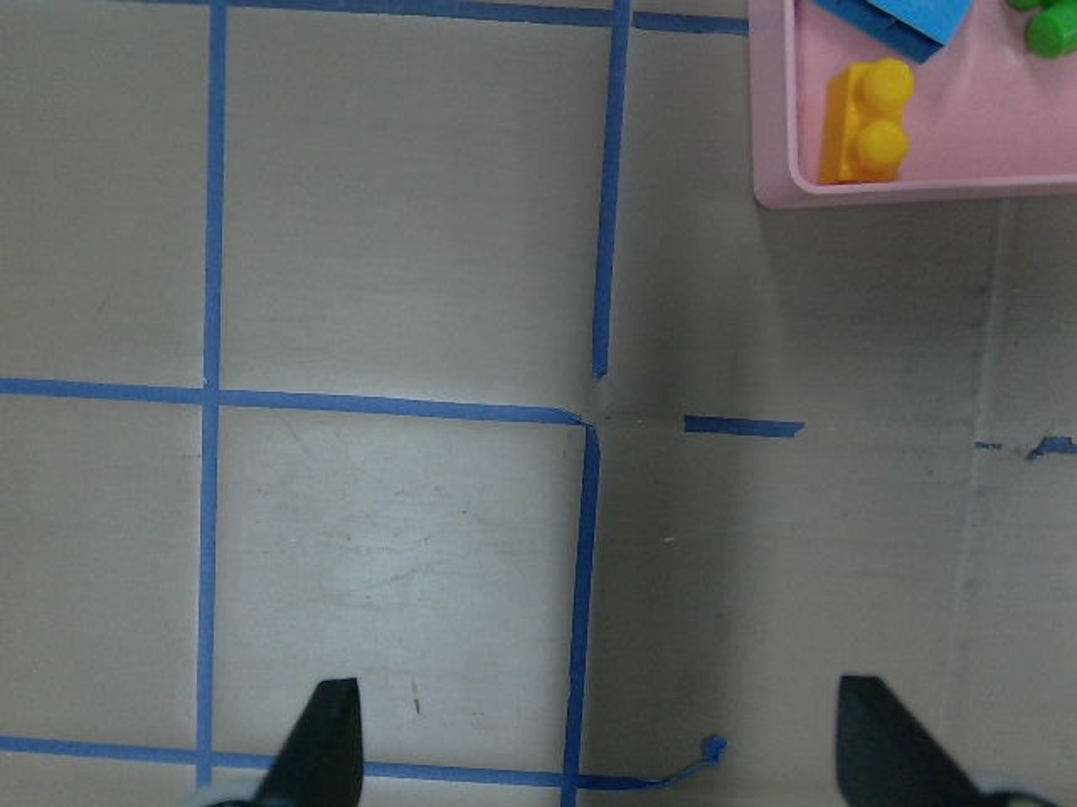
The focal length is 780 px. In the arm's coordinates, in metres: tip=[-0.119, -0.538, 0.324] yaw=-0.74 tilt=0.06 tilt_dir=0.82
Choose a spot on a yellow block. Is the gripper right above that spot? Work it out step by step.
Yellow block: at (865, 142)
Spot straight below the gripper: (567, 470)
Offset right in the image ≈ 0.162 m
Offset up in the image ≈ 0.182 m
Image right, in the arm's axes = (cos(yaw), sin(yaw)) = (cos(-0.74), sin(-0.74)) = (0.738, -0.674)
Image up, in the arm's axes = (-sin(yaw), cos(yaw)) = (0.674, 0.738)
Move = offset right * image right + offset up * image up = 0.162 * (0.738, -0.674) + 0.182 * (0.674, 0.738) = (0.242, 0.025) m
Goal = tip + move = (-0.119, -0.538) + (0.242, 0.025) = (0.123, -0.513) m
Distance to move = sqrt(0.242^2 + 0.025^2) = 0.243 m
Lined up (within 0.02 m)? 0.243 >= 0.02, so no
